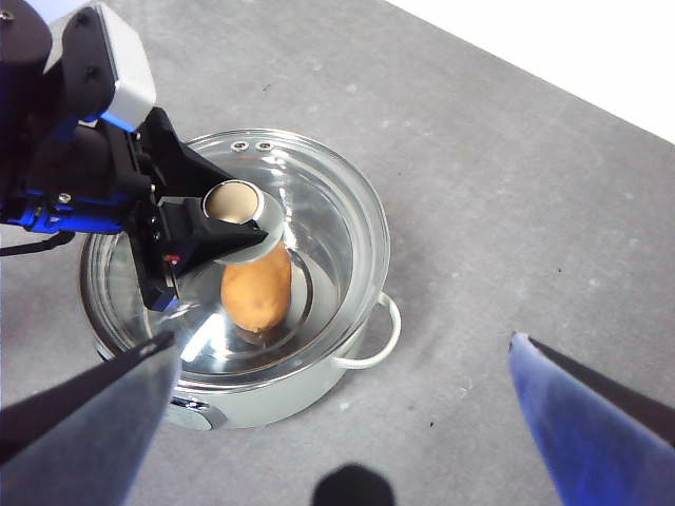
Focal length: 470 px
[request] What's the sideways correction so the jaws line up with the potato at (x=255, y=288)?
[reply] left by 7.7 cm
[request] If the end effector travels 40 cm straight along where it's pointed, does it stop short of the potato at (x=255, y=288)? Return a boolean.
[reply] false
